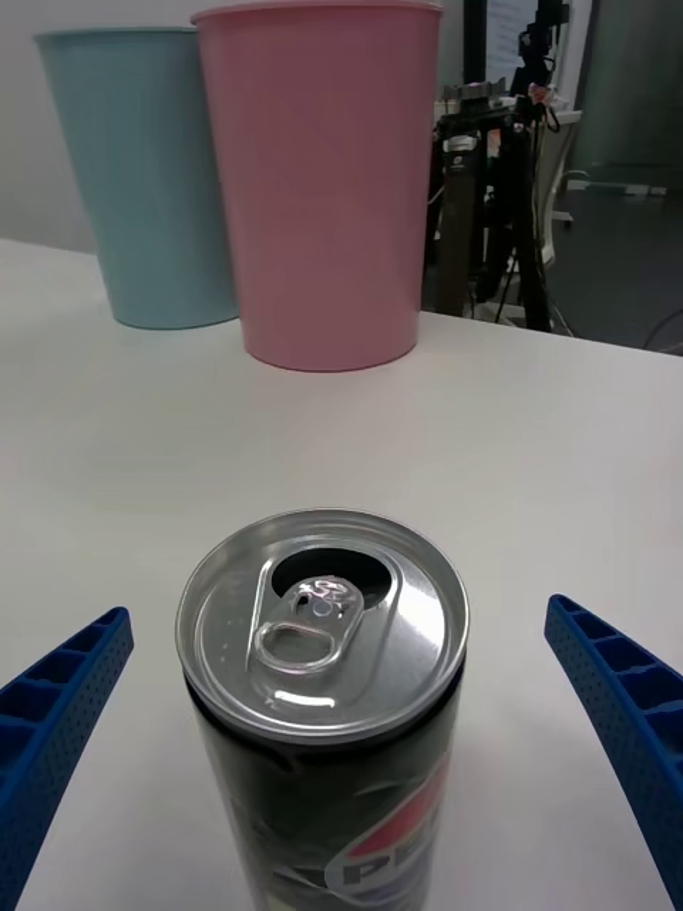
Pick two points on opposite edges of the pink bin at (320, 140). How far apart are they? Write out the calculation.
Actual size ≈ 14.1 cm
Edges: (222, 185), (427, 185)
Apparent size = 427 - 222 = 205 px
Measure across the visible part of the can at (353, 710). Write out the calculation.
Actual size ≈ 4.3 cm
Edges: (197, 710), (456, 710)
Apparent size = 456 - 197 = 259 px
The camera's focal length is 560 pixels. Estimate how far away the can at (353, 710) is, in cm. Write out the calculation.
Distance = focal length × actual size / apparent size = 560 × 4.3 / 259 = 9.3 cm
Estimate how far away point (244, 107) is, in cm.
33.4
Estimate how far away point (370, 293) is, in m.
0.392
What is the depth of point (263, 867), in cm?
11.0
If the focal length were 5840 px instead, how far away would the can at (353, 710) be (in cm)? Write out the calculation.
Distance = focal length × actual size / apparent size = 5840 × 4.3 / 259 = 97.0 cm
